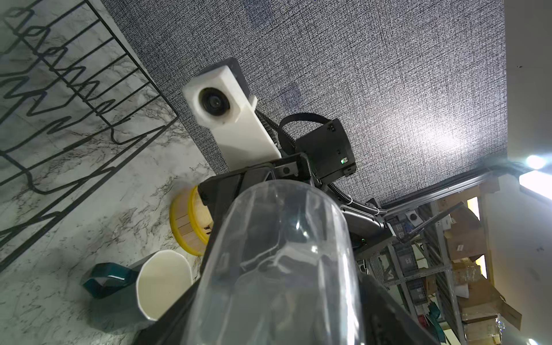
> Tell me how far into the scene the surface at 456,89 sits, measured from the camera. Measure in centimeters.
59.1 centimeters
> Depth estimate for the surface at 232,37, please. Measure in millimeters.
566 millimeters
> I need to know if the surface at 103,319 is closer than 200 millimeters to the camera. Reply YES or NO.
NO
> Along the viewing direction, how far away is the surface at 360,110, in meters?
0.630 meters
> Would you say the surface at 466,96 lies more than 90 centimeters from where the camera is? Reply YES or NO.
NO
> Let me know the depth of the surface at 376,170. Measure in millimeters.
711 millimeters
